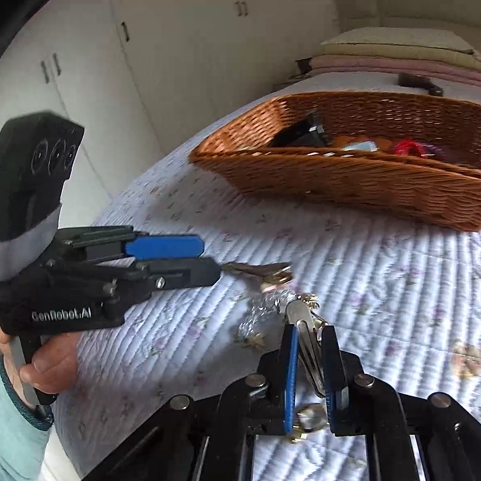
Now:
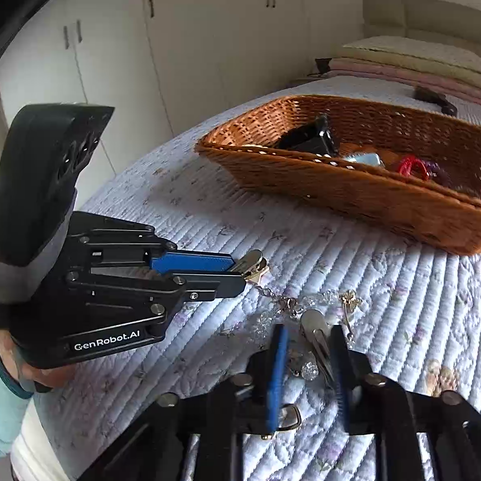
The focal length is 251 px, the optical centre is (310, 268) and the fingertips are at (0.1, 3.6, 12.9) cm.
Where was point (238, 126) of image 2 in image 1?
[229, 133]
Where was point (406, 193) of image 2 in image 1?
[405, 173]
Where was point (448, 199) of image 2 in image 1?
[448, 173]
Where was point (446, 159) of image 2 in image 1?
[441, 139]
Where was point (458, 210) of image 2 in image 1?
[459, 182]
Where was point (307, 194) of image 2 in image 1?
[306, 190]
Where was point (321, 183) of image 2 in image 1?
[319, 177]
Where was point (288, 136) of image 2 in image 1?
[280, 136]
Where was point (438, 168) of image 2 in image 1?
[434, 148]
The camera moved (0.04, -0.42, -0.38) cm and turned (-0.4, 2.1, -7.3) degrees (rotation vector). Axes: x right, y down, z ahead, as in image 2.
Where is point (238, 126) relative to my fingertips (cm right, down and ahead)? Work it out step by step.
Same point in image 1: (229, 133)
Lens distortion: too large to triangulate
Depth ≈ 23.2 cm
Right of the camera ≈ -7.7 cm
Down from the camera ≈ -15.3 cm
From the fingertips = (right, down, depth) − fingertips = (-7.7, -15.3, 23.2) − (0.1, 3.6, 12.9) = (-7.8, -18.9, 10.3) cm
Between the fingers? no
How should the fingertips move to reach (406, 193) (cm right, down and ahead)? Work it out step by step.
Same point in image 1: (405, 173)
Lens distortion: too large to triangulate
Depth ≈ 12.8 cm
Right of the camera ≈ 5.4 cm
Down from the camera ≈ -4.2 cm
From the fingertips = (right, down, depth) − fingertips = (5.4, -4.2, 12.8) − (0.1, 3.6, 12.9) = (5.3, -7.8, -0.1) cm
Between the fingers? no
